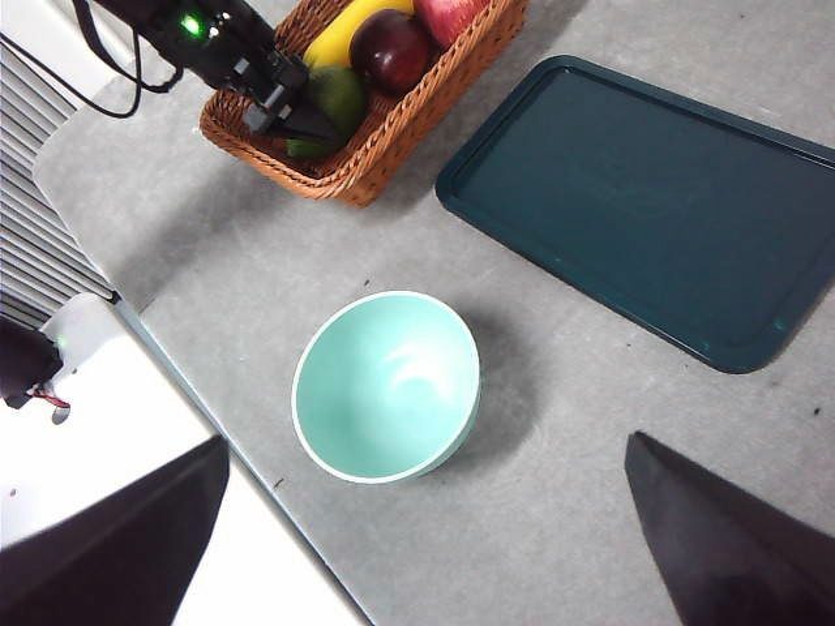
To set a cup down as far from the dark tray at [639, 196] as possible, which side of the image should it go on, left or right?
Left
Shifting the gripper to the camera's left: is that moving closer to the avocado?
Yes
